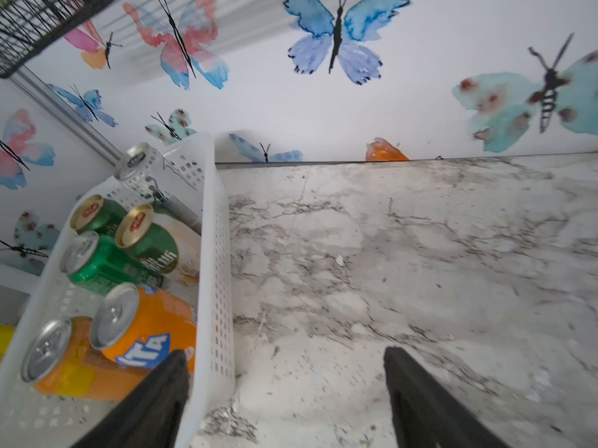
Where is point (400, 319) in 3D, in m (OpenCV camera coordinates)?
(0.097, 0.086, 0.251)

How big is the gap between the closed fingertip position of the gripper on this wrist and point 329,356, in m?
0.17

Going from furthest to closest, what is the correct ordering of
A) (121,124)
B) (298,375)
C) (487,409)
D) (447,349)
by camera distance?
1. (121,124)
2. (298,375)
3. (447,349)
4. (487,409)

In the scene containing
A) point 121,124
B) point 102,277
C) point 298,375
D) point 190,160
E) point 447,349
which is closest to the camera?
point 447,349

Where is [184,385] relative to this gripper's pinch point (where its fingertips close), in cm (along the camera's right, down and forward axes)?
(-4.0, 1.2, 0.5)

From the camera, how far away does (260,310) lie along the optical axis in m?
0.29

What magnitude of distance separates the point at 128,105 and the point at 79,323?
1.308 ft

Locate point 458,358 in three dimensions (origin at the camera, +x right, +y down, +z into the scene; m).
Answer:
(0.133, 0.106, 0.223)

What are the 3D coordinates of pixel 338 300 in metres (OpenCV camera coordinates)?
(0.042, 0.077, 0.277)

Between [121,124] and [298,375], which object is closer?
[298,375]

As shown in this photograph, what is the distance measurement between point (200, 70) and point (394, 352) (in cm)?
40.6

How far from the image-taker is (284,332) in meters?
0.27

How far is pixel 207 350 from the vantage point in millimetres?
194

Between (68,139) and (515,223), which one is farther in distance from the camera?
(68,139)

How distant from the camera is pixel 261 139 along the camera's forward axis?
417 millimetres

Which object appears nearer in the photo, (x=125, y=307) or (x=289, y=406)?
(x=125, y=307)

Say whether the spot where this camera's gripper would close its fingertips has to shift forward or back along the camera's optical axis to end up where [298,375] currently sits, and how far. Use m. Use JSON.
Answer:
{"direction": "forward", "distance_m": 0.153}

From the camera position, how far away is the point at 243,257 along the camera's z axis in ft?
1.14

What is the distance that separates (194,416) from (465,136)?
1.222 ft

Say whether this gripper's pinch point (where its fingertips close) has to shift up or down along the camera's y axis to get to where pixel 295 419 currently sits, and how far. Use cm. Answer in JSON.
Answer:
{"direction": "down", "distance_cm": 11.7}

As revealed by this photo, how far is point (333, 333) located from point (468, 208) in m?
0.19

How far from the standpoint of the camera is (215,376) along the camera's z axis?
0.21 metres

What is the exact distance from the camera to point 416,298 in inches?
10.10

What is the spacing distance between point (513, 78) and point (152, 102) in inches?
20.04

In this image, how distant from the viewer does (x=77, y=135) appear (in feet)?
1.77

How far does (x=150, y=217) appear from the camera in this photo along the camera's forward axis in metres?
0.27

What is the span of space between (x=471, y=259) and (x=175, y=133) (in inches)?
20.04
